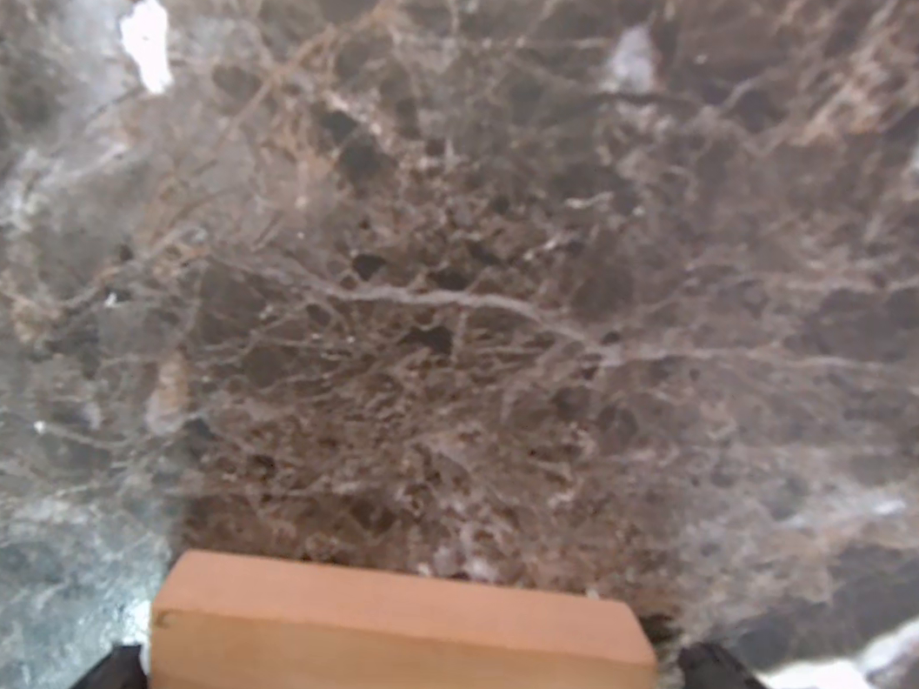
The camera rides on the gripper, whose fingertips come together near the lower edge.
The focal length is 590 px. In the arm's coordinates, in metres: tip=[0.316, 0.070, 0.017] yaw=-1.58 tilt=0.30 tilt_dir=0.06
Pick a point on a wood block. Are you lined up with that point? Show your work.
Wood block: pixel (312, 665)
Spot straight below the gripper: (417, 681)
Offset right in the picture: about -0.015 m
Offset up in the picture: about 0.010 m
Picture right, in the arm's axes = (cos(yaw), sin(yaw)) = (cos(-1.58), sin(-1.58)) = (-0.009, -1.000)
Picture up, in the arm's axes = (-sin(yaw), cos(yaw)) = (1.000, -0.009)
Move = offset right * picture right + offset up * picture up = -0.015 * (-0.009, -1.000) + 0.010 * (1.000, -0.009) = (0.010, 0.015) m
New position = tip + move = (0.316, 0.070) + (0.010, 0.015) = (0.326, 0.085) m
Length of the move = sqrt(0.010^2 + 0.015^2) = 0.018 m
Lined up (within 0.02 m)? 0.018 < 0.02, so yes
